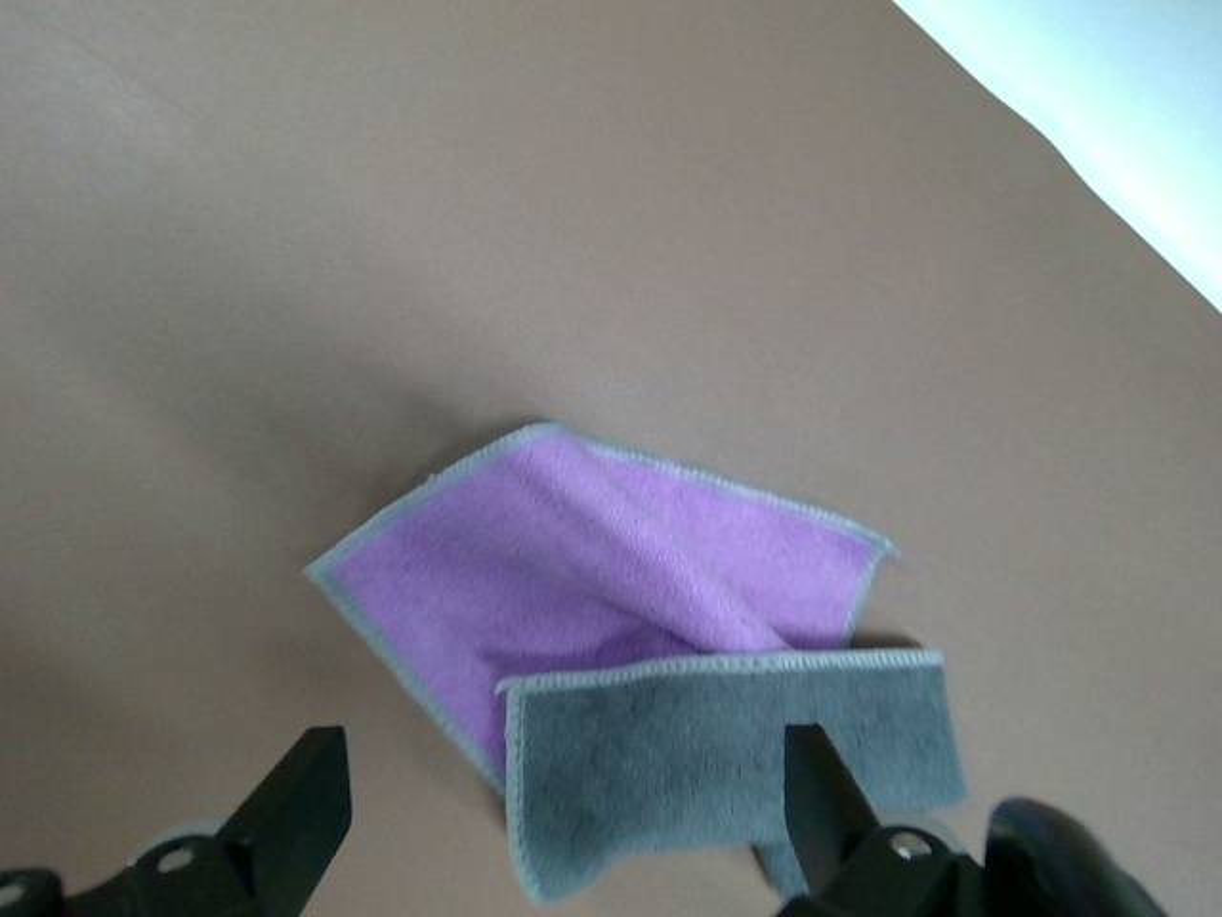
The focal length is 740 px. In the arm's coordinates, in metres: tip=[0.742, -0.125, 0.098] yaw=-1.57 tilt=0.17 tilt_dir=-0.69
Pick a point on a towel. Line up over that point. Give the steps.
Towel: pixel (631, 631)
Spot straight below the gripper: (553, 637)
Offset right in the picture ≈ 0.026 m
Offset up in the picture ≈ 0.003 m
Picture right, in the arm's axes = (cos(yaw), sin(yaw)) = (cos(-1.57), sin(-1.57)) = (0.001, -1.000)
Picture up, in the arm's axes = (-sin(yaw), cos(yaw)) = (1.000, 0.001)
Move = offset right × picture right + offset up × picture up = 0.026 × (0.001, -1.000) + 0.003 × (1.000, 0.001) = (0.003, -0.026) m
New position = tip + move = (0.742, -0.125) + (0.003, -0.026) = (0.745, -0.151) m
Length of the move = √(0.003² + (-0.026)²) = 0.026 m
Lined up to begin with (within 0.02 m)? 0.026 ≥ 0.02, so no
